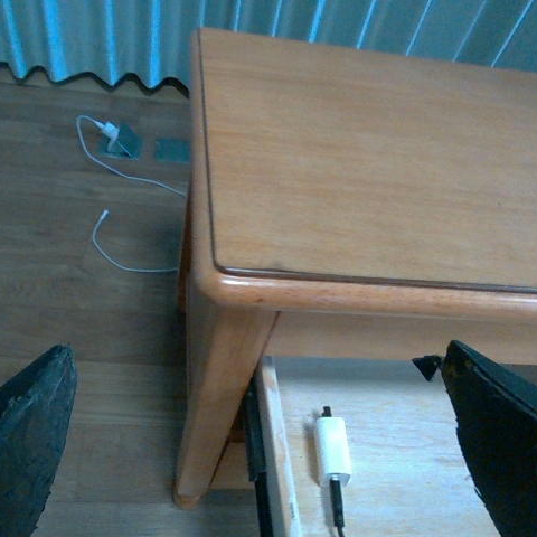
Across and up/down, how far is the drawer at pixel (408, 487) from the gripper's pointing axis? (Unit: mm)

165 to the right; 282 down

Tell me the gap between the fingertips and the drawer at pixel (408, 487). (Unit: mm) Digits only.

365

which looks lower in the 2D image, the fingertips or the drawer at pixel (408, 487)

the drawer at pixel (408, 487)

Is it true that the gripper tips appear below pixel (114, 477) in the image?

no

